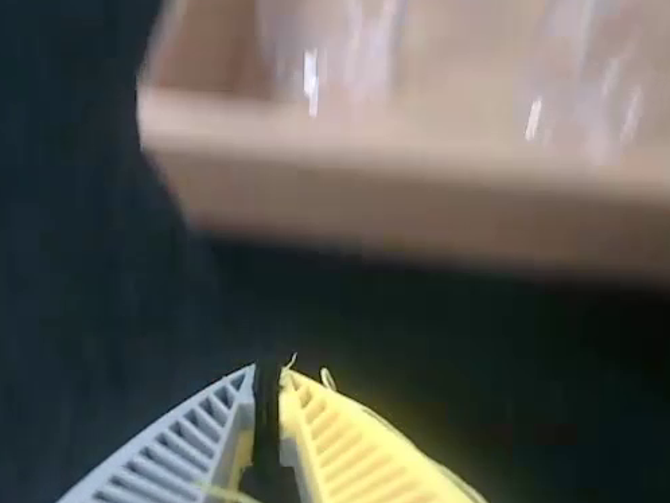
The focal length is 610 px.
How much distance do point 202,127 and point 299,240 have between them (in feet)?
0.182

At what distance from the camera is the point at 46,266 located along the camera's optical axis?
0.187 metres

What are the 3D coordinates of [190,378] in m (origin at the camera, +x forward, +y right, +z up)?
(0.171, -0.041, -0.036)

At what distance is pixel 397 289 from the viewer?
18.0 centimetres

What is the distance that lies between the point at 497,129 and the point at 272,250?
0.261 ft

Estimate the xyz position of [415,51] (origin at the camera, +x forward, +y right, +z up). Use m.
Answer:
(0.203, 0.026, 0.065)

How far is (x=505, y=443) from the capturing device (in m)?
0.163

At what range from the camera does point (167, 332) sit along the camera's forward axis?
0.580 ft

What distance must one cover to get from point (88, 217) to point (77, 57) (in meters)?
0.062

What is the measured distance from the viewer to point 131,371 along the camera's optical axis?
0.172 meters

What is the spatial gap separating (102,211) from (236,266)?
4.8 cm

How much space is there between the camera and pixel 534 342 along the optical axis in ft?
0.567

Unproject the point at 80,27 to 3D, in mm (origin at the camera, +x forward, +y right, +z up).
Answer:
(218, -90, 79)

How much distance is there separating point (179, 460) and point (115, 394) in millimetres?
83

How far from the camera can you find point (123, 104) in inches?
8.17

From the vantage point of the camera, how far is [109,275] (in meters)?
0.185

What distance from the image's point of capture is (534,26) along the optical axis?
0.206 metres

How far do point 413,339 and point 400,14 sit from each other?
0.110m
